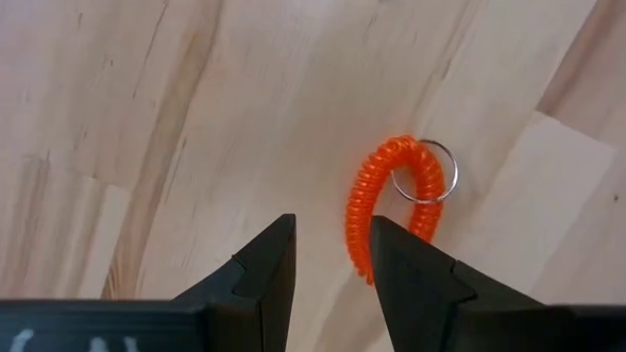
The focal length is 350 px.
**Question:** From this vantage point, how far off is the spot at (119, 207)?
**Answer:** 0.132 m

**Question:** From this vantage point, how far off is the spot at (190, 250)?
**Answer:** 0.140 m

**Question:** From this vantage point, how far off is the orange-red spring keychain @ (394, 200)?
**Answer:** 0.138 m

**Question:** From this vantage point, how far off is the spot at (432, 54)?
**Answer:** 0.128 m

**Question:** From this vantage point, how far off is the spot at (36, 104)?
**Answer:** 0.120 m

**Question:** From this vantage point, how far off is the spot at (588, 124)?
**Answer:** 0.141 m

